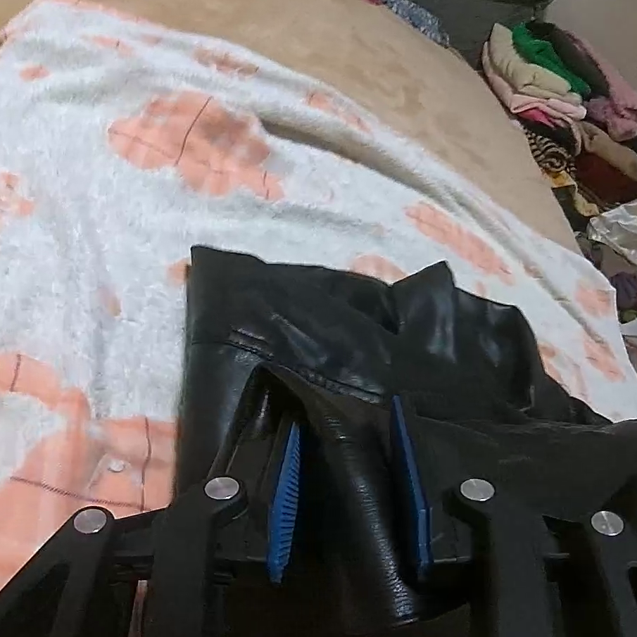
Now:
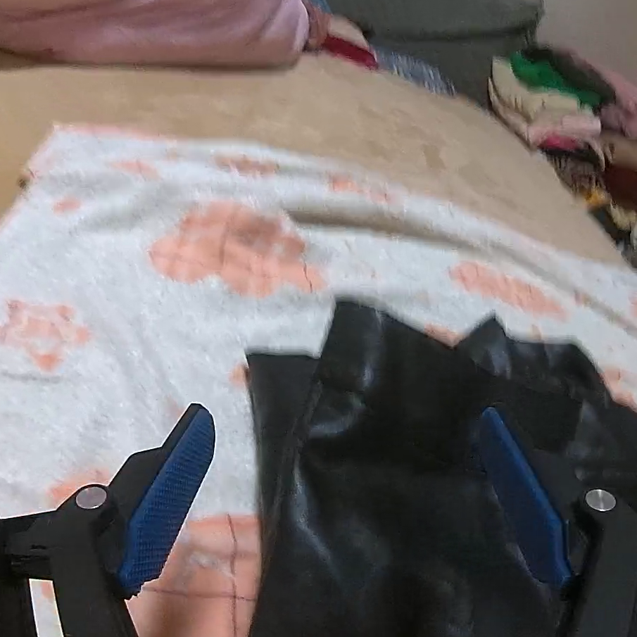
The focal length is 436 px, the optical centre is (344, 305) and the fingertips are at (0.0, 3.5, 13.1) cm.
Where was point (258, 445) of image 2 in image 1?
[187, 347]
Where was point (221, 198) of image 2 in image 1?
[194, 89]
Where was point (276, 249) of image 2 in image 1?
[239, 150]
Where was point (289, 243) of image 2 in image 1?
[254, 147]
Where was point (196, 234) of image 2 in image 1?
[161, 119]
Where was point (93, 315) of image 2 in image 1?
[39, 188]
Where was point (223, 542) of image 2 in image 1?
[137, 447]
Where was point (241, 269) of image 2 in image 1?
[199, 164]
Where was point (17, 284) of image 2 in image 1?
out of view
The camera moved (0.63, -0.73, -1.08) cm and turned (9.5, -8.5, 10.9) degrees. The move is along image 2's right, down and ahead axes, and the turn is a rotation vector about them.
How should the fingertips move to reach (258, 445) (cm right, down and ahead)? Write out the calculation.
In image 1: (187, 347)
Lens distortion: too large to triangulate
Depth by eye: about 21.8 cm
Right of the camera: about -4.5 cm
Down from the camera: about 7.4 cm
Offset = (right, down, depth) - fingertips = (-4.5, 7.4, 21.8) - (0.0, 3.5, 13.1) = (-4.5, 3.9, 8.7) cm
Between the fingers? no
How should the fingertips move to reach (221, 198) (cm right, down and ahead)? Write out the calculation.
In image 1: (194, 89)
Lens distortion: too large to triangulate
Depth by eye: about 34.4 cm
Right of the camera: about -10.3 cm
Down from the camera: about -8.9 cm
Offset = (right, down, depth) - fingertips = (-10.3, -8.9, 34.4) - (0.0, 3.5, 13.1) = (-10.3, -12.4, 21.3) cm
Between the fingers? no
